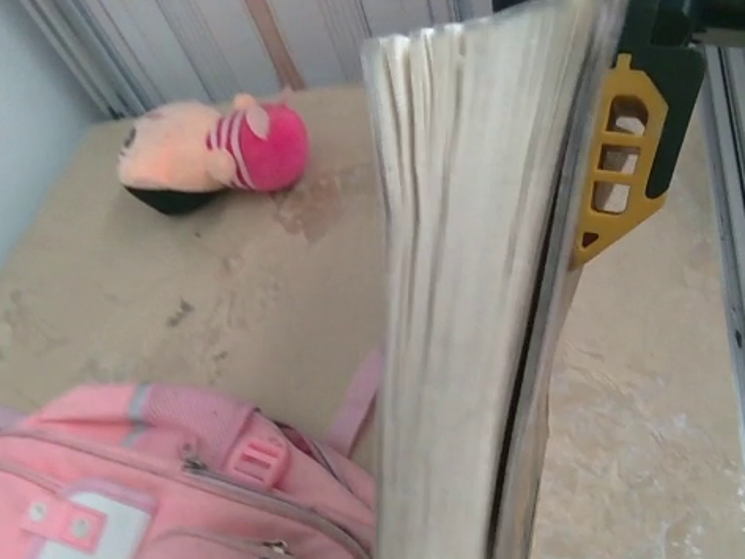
Query: Is this statement true or false: the pink strap at x=363, y=389 is not to the left of the plush doll at x=185, y=153?
Result: true
Query: Tap the pink strap at x=363, y=389 on its left side, camera view. Does the pink strap at x=363, y=389 end up farther or closer, relative to the plush doll at x=185, y=153?
Result: farther
Query: Would the plush doll at x=185, y=153 have a bigger row number than the pink strap at x=363, y=389 in an image array where row 0 is the top?
Result: no
